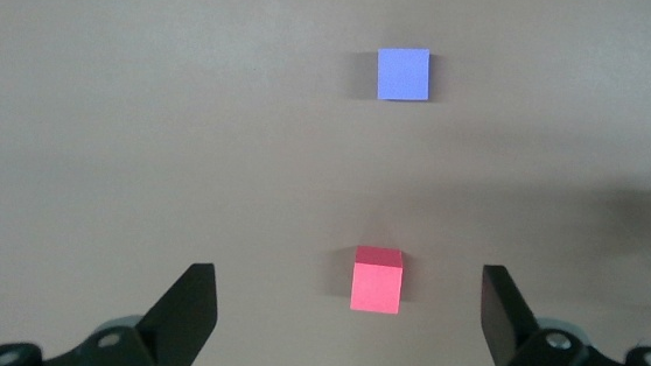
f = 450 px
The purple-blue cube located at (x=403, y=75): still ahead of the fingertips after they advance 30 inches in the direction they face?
No.
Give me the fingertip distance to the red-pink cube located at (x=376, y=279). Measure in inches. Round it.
16
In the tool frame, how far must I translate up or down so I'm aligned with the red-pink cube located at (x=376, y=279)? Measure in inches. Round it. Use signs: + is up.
-7
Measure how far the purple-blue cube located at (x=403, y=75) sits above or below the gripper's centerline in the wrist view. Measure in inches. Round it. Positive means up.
3
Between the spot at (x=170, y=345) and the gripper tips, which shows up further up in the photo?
The gripper tips.
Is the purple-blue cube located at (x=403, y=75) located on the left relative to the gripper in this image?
No.
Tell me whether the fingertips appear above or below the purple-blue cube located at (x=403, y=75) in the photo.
Below.
